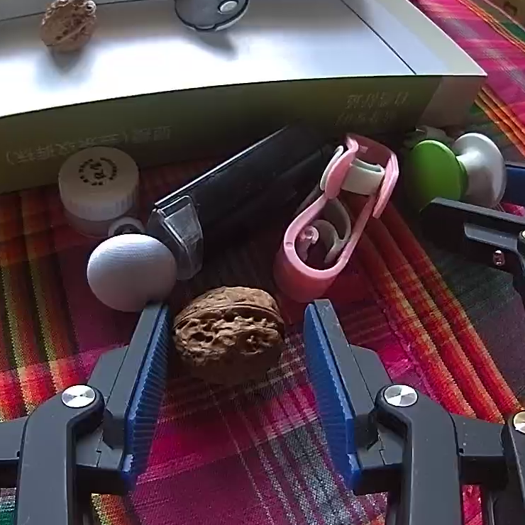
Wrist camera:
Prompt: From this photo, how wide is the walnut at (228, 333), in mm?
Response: Looks like 29 mm.

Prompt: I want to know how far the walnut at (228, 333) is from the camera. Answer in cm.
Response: Depth: 10 cm.

